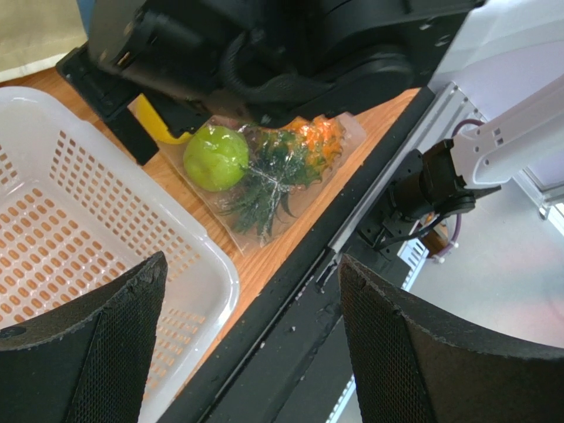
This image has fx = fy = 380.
1. Estimate the distance from the camera to the apple at (215, 157). Measure in meters. Roughly is fine. If something is missing from the image, reply 'can't see it'.
~0.40 meters
2. How far is point (386, 43) from point (248, 32)? Measure in meters. Roughly is fine.
~0.06 meters
3. Do you think point (547, 146) or point (93, 292) is closer to the camera?
point (93, 292)
